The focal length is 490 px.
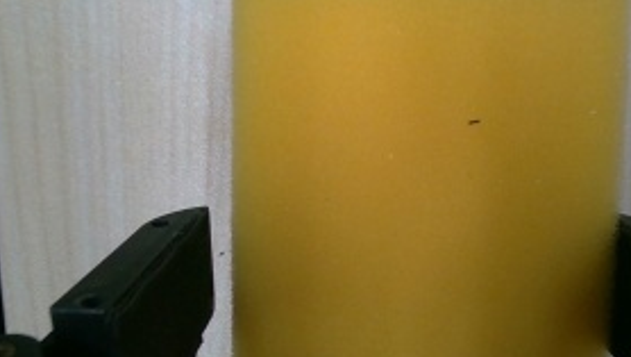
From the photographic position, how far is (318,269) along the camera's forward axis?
0.293 feet

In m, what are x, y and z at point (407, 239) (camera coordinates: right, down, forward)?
(0.017, 0.011, 0.087)

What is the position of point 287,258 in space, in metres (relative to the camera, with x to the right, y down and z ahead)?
(-0.005, 0.015, 0.090)

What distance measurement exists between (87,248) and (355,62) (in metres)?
0.085

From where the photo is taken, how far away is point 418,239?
8.7 cm

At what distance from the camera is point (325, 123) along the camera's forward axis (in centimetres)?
8.8

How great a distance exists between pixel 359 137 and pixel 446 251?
26mm

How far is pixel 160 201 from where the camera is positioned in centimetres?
12.5

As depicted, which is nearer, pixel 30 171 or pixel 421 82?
pixel 421 82

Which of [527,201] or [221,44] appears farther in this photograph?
[221,44]

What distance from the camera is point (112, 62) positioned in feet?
0.409

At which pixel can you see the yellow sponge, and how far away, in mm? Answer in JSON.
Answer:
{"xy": [432, 223], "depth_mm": 87}

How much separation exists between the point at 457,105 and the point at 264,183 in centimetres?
3.7

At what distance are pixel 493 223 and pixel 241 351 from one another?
5.3cm

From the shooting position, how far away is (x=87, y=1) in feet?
0.408

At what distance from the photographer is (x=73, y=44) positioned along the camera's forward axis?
0.125 m

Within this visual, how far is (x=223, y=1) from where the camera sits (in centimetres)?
12.1
